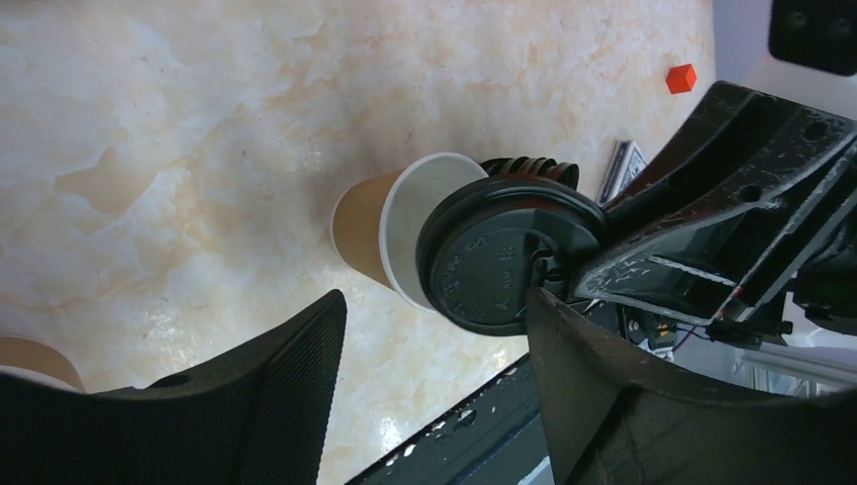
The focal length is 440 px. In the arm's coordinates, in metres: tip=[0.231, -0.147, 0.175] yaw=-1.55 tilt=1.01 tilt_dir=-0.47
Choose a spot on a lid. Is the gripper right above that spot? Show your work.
Lid: pixel (509, 232)
Spot straight below the gripper: (282, 266)
Offset right in the image ~ 0.049 m
Offset up in the image ~ 0.023 m
Image right, in the arm's axes = (cos(yaw), sin(yaw)) = (cos(-1.55), sin(-1.55)) = (0.021, -1.000)
Image up, in the arm's axes = (-sin(yaw), cos(yaw)) = (1.000, 0.021)
Move = offset right * image right + offset up * image up = 0.049 * (0.021, -1.000) + 0.023 * (1.000, 0.021) = (0.024, -0.049) m
Goal = tip + move = (0.231, -0.147) + (0.024, -0.049) = (0.255, -0.196) m
Length of the move = sqrt(0.024**2 + (-0.049)**2) = 0.055 m
Lined up (within 0.02 m)? 0.055 >= 0.02, so no
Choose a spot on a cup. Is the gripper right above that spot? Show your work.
Cup: pixel (382, 211)
Spot straight below the gripper: (282, 266)
Offset right in the image ~ 0.022 m
Offset up in the image ~ 0.033 m
Image right, in the arm's axes = (cos(yaw), sin(yaw)) = (cos(-1.55), sin(-1.55)) = (0.021, -1.000)
Image up, in the arm's axes = (-sin(yaw), cos(yaw)) = (1.000, 0.021)
Move = offset right * image right + offset up * image up = 0.022 * (0.021, -1.000) + 0.033 * (1.000, 0.021) = (0.033, -0.021) m
Goal = tip + move = (0.231, -0.147) + (0.033, -0.021) = (0.264, -0.168) m
Length of the move = sqrt(0.033**2 + (-0.021)**2) = 0.039 m
Lined up (within 0.02 m)? 0.039 >= 0.02, so no
